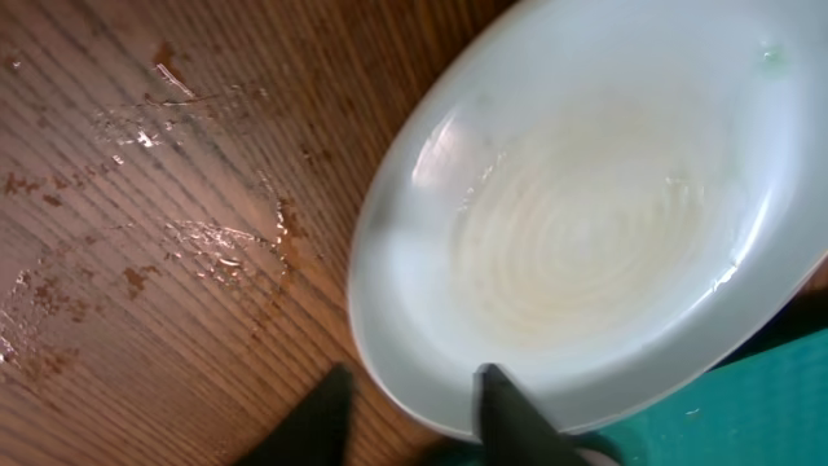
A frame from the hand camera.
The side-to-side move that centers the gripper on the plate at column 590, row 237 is 0.073 metres right.
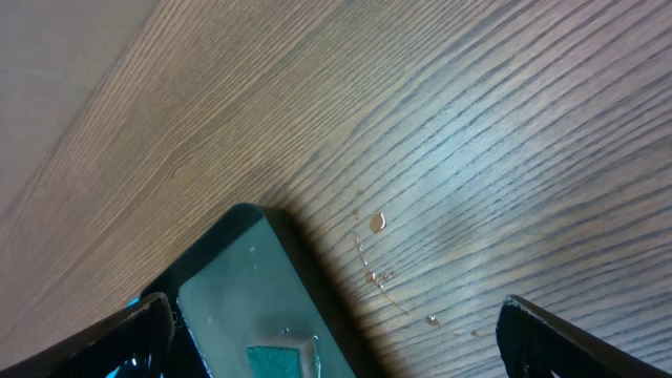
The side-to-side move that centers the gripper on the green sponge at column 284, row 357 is 0.039 metres left.
